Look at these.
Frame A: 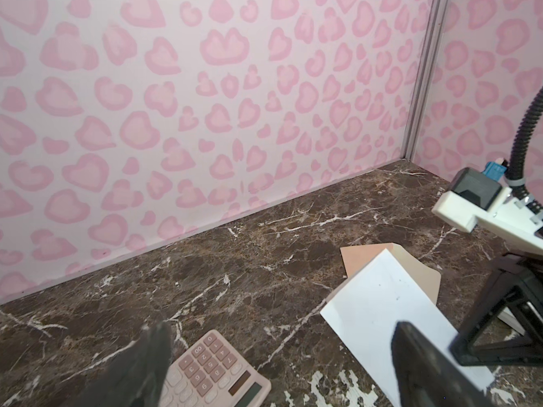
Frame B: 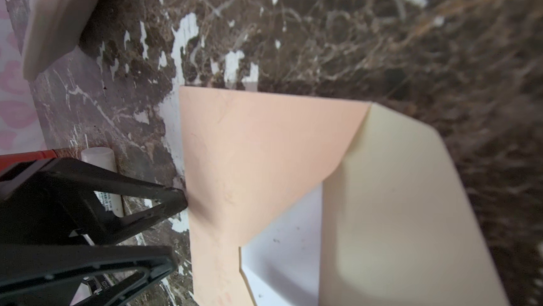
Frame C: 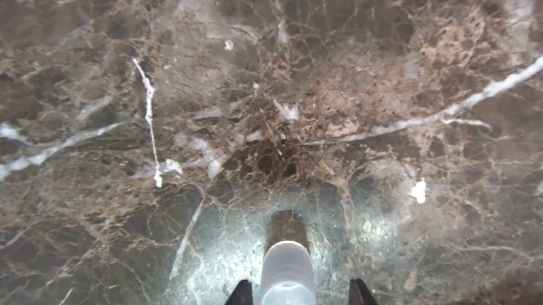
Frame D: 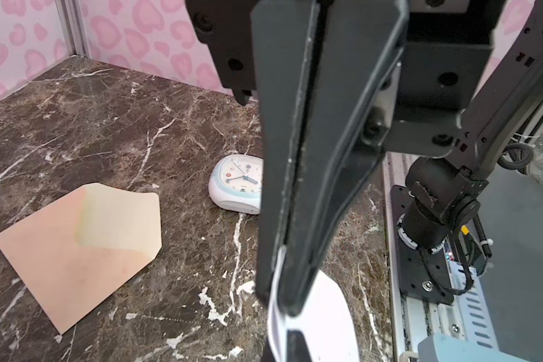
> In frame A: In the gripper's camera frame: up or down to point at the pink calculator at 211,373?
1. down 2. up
1
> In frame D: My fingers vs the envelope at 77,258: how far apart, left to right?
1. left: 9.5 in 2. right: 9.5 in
1
